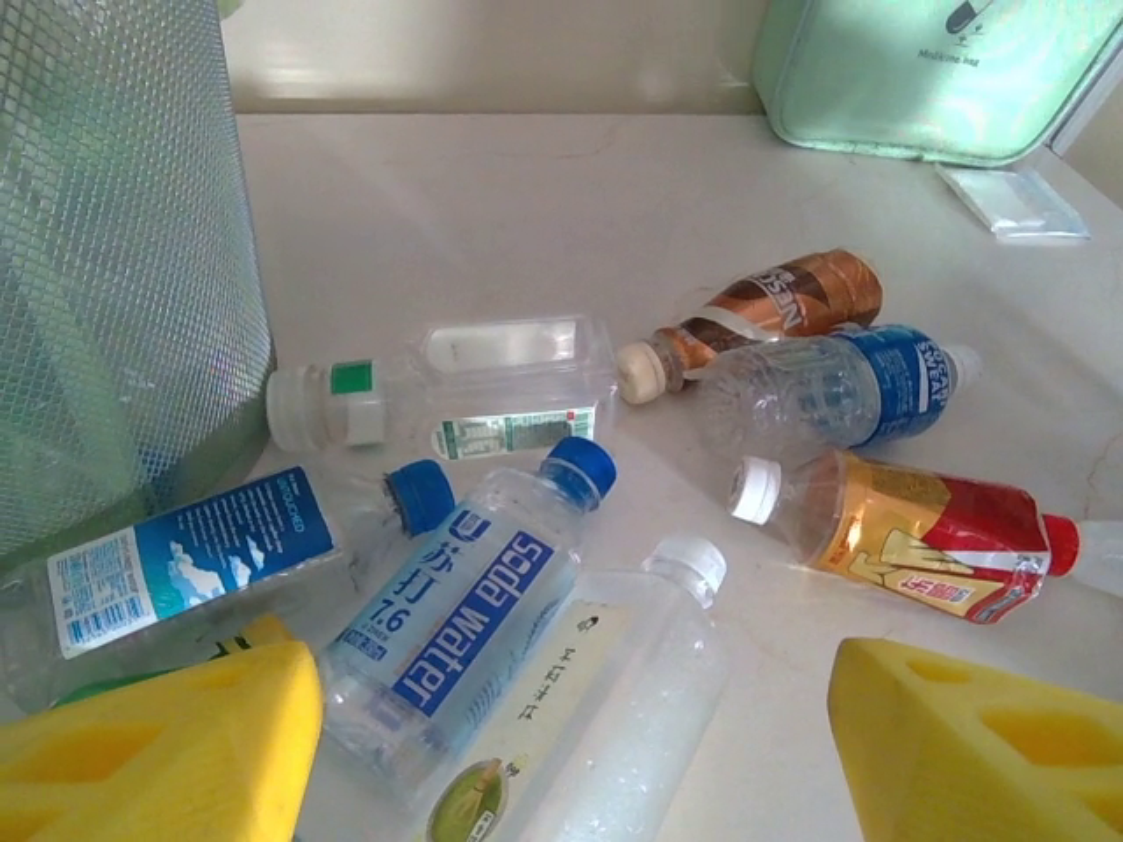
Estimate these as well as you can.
Return the name of the smaller real object: the blue-labelled bottle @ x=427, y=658 or the white label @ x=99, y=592.
Answer:
The white label
Moving the white label horizontally to reach the blue-labelled bottle: right or left?
Answer:
Right
